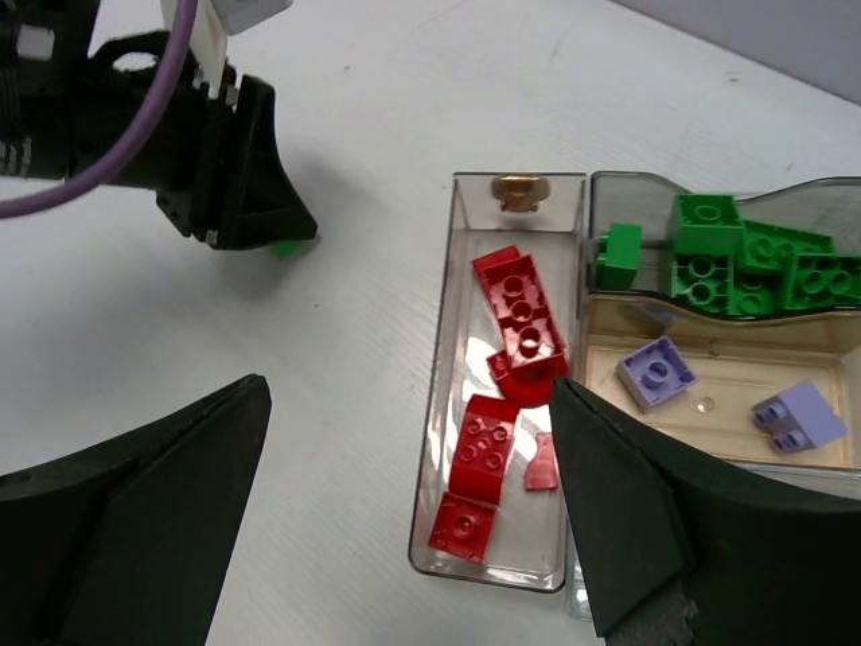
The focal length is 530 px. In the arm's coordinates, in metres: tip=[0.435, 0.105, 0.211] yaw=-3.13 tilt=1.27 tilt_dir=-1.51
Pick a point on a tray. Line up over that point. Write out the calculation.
Tray: pixel (525, 557)
Where the gripper would land: (466, 466)
Gap right in the image ~ 0.031 m
Gap up in the image ~ -0.049 m
Image right, in the arm's axes = (cos(yaw), sin(yaw)) = (cos(-3.13), sin(-3.13)) = (-1.000, -0.012)
Image up, in the arm's axes = (-sin(yaw), cos(yaw)) = (0.012, -1.000)
Move = gap right * image right + gap up * image up = 0.031 * (-1.000, -0.012) + (-0.049) * (0.012, -1.000) = (-0.032, 0.049) m
Goal = tip + move = (0.435, 0.105) + (-0.032, 0.049) = (0.403, 0.154) m
Length of the move = sqrt((-0.032)**2 + 0.049**2) = 0.059 m
Lined up before moving (within 0.02 m)? 0.059 >= 0.02, so no
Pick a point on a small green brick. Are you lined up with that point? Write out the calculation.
Small green brick: pixel (767, 248)
Where the gripper would land: (466, 466)
Gap right in the image ~ 0.186 m
Gap up in the image ~ 0.124 m
Image right, in the arm's axes = (cos(yaw), sin(yaw)) = (cos(-3.13), sin(-3.13)) = (-1.000, -0.012)
Image up, in the arm's axes = (-sin(yaw), cos(yaw)) = (0.012, -1.000)
Move = gap right * image right + gap up * image up = 0.186 * (-1.000, -0.012) + 0.124 * (0.012, -1.000) = (-0.185, -0.126) m
Goal = tip + move = (0.435, 0.105) + (-0.185, -0.126) = (0.250, -0.021) m
Length of the move = sqrt((-0.185)**2 + (-0.126)**2) = 0.224 m
Lined up (within 0.02 m)? 0.224 >= 0.02, so no
